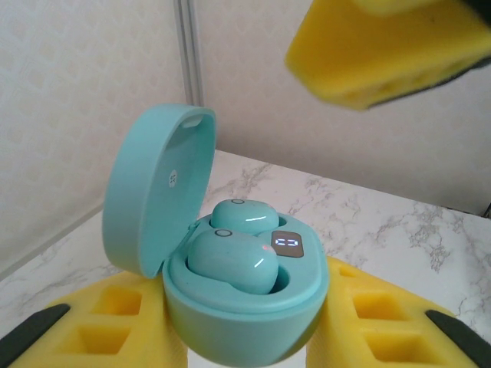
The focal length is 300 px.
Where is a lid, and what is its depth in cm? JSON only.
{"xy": [140, 224], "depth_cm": 5.2}
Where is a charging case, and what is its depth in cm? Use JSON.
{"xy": [235, 327], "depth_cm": 5.5}
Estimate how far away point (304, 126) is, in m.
0.73
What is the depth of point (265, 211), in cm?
9.1
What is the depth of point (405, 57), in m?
0.08
